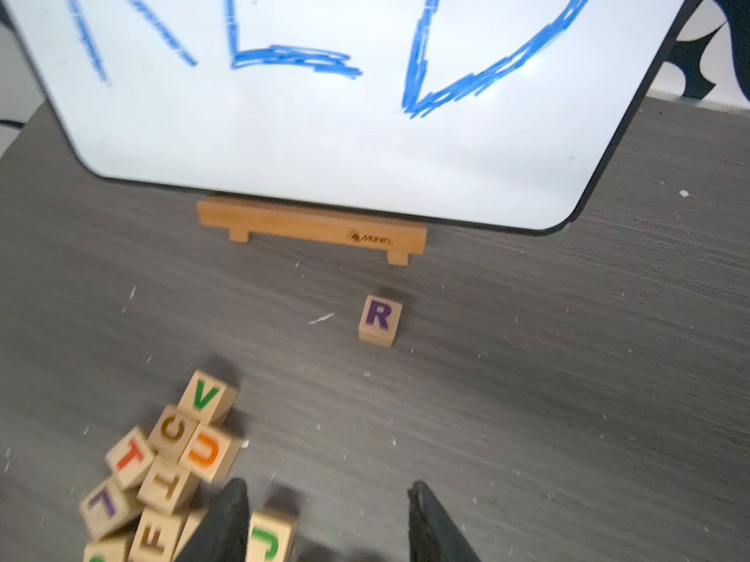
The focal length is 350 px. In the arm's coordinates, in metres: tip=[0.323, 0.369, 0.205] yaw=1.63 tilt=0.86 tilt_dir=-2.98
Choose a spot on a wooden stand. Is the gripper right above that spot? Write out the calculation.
Wooden stand: at (396, 236)
Spot straight below the gripper: (374, 465)
Gap right in the image ≈ 0.022 m
Gap up in the image ≈ 0.156 m
Image right, in the arm's axes = (cos(yaw), sin(yaw)) = (cos(1.63), sin(1.63)) = (-0.059, 0.998)
Image up, in the arm's axes = (-sin(yaw), cos(yaw)) = (-0.998, -0.059)
Move = gap right × image right + gap up × image up = 0.022 × (-0.059, 0.998) + 0.156 × (-0.998, -0.059) = (-0.157, 0.013) m
Target = tip + move = (0.323, 0.369) + (-0.157, 0.013) = (0.166, 0.382) m
Distance to move = √((-0.157)² + 0.013²) = 0.158 m
Lined up (within 0.02 m)? 0.158 ≥ 0.02, so no
